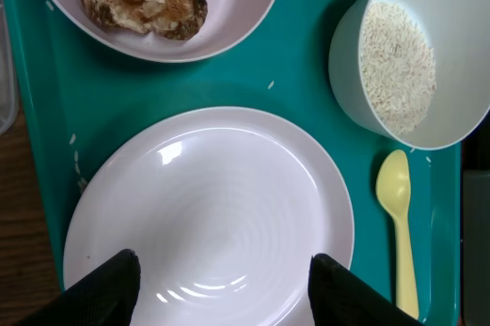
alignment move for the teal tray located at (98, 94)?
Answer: Left 0.074m; up 0.027m.
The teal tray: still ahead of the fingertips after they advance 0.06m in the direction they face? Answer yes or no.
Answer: Yes.
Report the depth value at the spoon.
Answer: ~0.233m.
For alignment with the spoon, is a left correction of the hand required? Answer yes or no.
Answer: No.
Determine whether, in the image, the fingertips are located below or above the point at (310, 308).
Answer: Above.
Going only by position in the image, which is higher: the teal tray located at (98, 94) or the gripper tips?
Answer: The teal tray located at (98, 94).
